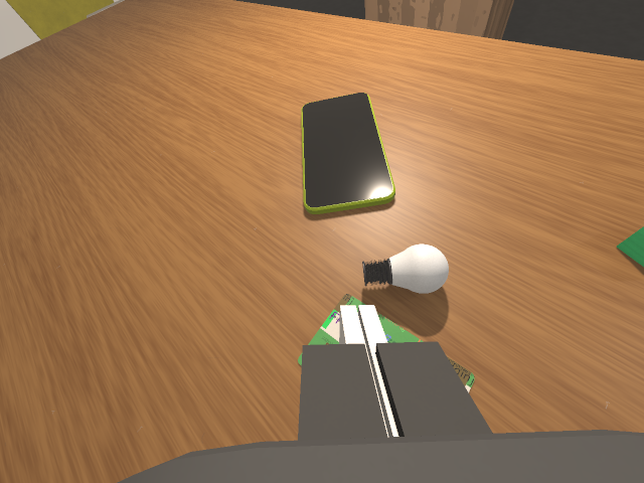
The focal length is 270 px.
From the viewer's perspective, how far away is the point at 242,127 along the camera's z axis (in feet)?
1.039

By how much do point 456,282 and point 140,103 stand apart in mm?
469

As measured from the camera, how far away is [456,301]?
6.74 inches

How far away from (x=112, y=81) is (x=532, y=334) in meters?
0.644

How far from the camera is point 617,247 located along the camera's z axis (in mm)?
171

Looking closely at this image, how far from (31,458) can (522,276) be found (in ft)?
1.051

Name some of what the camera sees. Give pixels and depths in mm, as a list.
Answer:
- bulb [411,270]: 159 mm
- phone [343,156]: 248 mm

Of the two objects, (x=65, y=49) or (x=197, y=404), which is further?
(x=65, y=49)

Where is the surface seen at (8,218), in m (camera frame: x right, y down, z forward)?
(-0.343, -0.025, 0.299)

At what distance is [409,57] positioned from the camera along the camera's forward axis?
335 millimetres

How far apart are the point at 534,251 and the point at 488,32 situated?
1.416 meters

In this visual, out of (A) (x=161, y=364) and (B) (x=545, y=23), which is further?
(B) (x=545, y=23)

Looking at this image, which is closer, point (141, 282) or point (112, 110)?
point (141, 282)

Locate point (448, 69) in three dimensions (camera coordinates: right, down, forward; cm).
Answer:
(14.2, -19.2, 30.7)

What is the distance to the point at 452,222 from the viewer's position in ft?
0.662

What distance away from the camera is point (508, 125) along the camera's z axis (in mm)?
245

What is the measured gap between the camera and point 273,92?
0.347 m

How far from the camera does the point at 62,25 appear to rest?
4.821ft
